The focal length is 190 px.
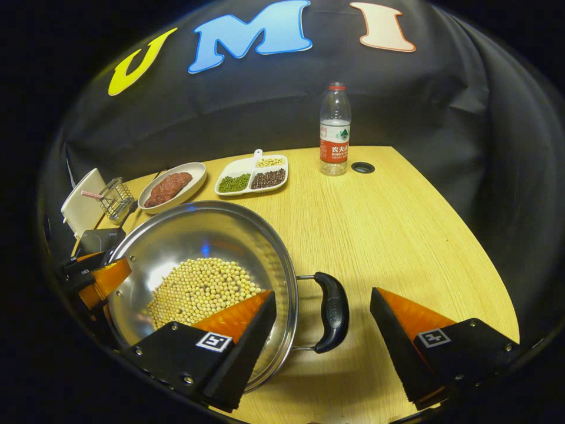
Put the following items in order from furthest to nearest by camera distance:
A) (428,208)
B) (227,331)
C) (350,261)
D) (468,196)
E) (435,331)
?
(468,196), (428,208), (350,261), (227,331), (435,331)

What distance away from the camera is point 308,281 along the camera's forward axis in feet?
0.69

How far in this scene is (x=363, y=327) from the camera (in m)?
0.15

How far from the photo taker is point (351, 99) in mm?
401

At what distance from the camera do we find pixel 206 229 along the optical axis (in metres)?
0.25

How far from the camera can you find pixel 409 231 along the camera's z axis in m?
0.24

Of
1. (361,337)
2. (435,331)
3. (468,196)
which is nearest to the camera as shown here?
(435,331)

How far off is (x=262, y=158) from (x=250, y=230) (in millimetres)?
329

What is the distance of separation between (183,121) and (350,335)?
687 mm

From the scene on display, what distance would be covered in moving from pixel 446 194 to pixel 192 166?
2.842ft

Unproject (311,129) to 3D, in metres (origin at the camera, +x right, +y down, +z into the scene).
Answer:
(0.073, -0.266, 0.484)

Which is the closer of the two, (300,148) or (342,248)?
(342,248)

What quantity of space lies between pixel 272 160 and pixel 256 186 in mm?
129

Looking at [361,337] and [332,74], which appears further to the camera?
[332,74]

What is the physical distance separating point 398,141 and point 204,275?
61.3 centimetres

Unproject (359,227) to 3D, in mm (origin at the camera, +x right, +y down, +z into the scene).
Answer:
(114, 26, 264)

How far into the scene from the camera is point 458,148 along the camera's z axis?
38.7cm

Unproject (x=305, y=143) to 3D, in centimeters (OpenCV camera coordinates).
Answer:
(6.1, -22.6, 51.8)

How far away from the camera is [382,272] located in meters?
0.20

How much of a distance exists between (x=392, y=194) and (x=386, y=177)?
0.225 ft

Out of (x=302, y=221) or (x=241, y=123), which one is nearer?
(x=302, y=221)

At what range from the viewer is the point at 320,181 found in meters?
0.38

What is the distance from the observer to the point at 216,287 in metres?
0.21
